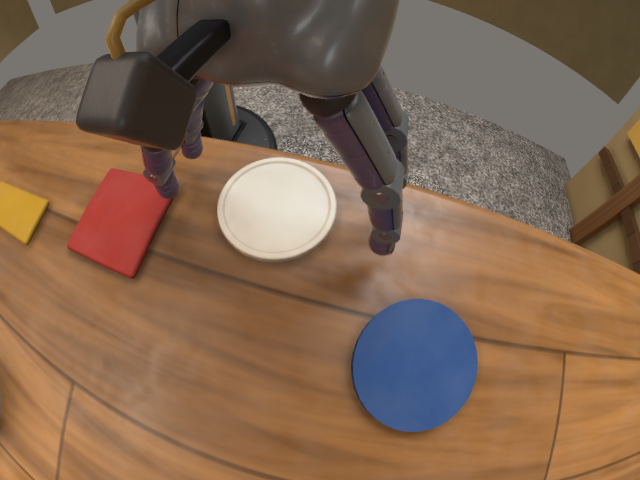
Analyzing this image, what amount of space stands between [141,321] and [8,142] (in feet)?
1.601

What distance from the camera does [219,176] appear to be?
261 mm

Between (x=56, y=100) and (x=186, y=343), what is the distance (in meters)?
2.647

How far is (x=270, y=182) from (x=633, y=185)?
156.8cm

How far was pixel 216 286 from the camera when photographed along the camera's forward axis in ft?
0.709

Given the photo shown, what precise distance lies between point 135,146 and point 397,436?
0.383 m

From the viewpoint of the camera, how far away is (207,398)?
179mm

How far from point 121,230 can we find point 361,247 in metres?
0.217

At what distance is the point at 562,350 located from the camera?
0.206 m

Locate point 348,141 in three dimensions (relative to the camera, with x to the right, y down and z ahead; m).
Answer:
(0.012, -0.040, 0.114)

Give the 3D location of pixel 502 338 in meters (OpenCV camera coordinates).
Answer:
(0.162, 0.087, 0.211)

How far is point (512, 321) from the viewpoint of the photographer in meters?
0.218

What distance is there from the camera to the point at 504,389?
0.191 metres

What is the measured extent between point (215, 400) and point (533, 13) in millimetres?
4602

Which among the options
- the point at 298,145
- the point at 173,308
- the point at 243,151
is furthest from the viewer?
the point at 298,145

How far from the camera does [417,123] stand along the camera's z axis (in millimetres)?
1409

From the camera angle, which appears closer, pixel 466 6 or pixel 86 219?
pixel 86 219

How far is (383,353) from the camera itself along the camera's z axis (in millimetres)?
196

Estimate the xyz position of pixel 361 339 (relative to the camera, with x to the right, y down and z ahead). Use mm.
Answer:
(30, 72, 199)

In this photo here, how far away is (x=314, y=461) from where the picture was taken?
165 mm

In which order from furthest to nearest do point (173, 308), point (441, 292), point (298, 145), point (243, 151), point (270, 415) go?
1. point (298, 145)
2. point (243, 151)
3. point (441, 292)
4. point (173, 308)
5. point (270, 415)

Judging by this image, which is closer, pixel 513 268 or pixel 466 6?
pixel 513 268
